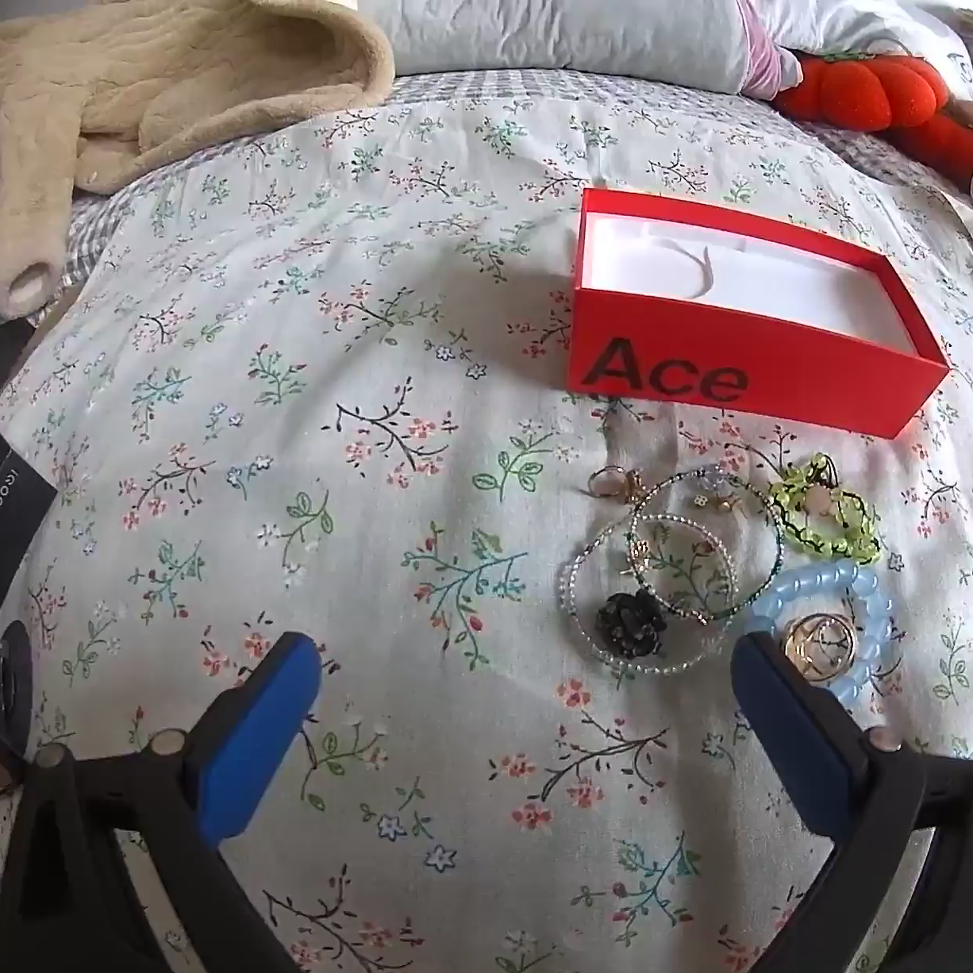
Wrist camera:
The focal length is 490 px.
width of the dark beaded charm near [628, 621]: 24 mm.
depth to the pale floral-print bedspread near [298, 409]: 205 mm.
